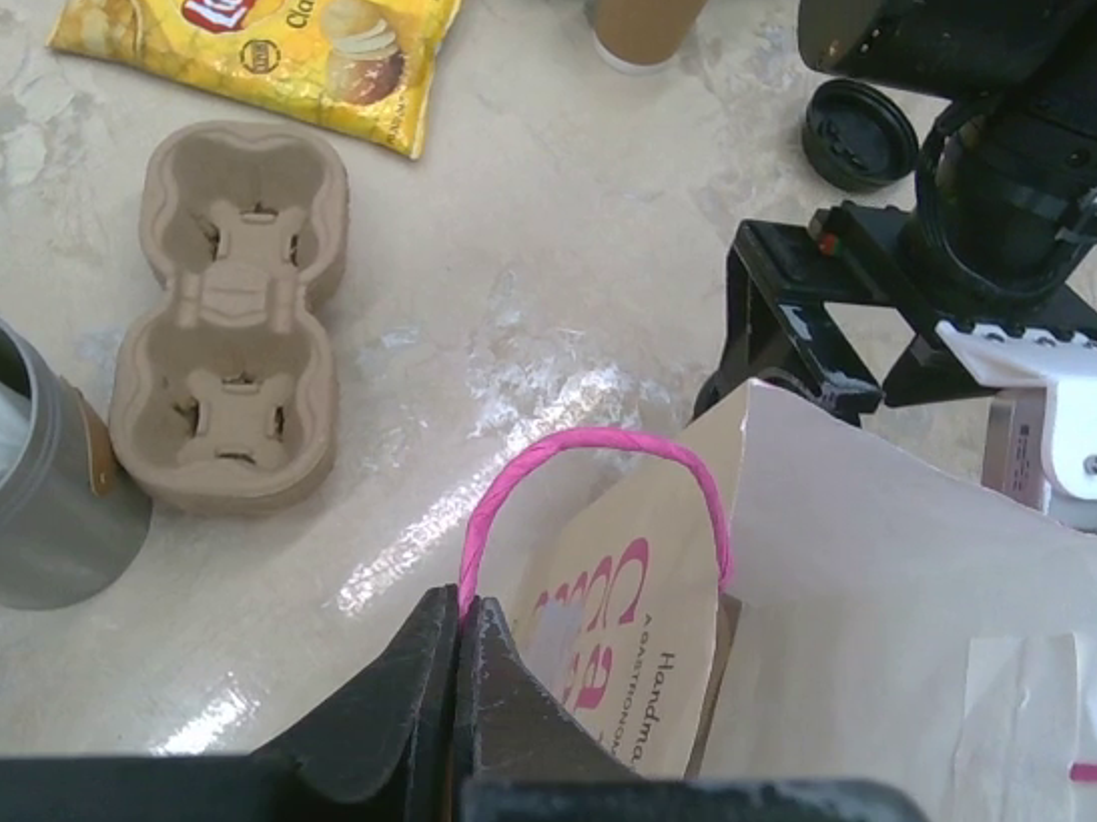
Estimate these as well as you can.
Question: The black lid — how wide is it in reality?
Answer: Approx. 0.086 meters

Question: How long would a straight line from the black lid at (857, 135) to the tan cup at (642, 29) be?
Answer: Approx. 0.184 meters

